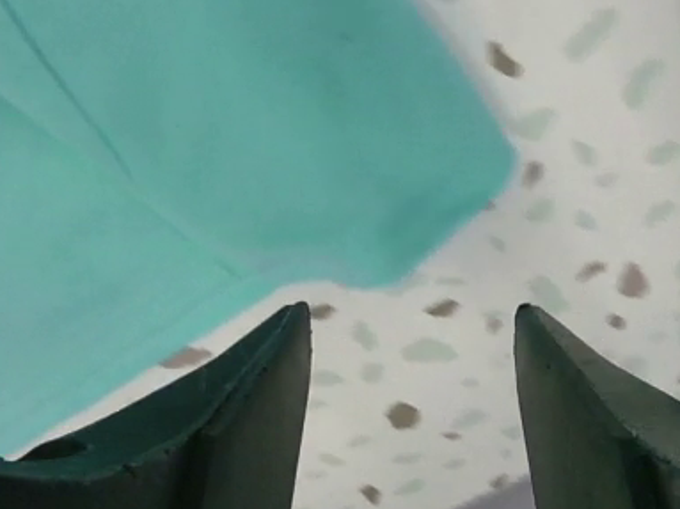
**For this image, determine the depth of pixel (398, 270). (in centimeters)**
25.8 cm

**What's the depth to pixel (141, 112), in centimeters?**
20.8 cm

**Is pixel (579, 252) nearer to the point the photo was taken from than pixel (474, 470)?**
yes

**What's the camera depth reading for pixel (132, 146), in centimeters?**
21.5 cm

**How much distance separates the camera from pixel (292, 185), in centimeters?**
22.9 cm

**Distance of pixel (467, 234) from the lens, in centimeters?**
25.1 cm

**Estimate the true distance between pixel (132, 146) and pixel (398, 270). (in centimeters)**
10.1 cm

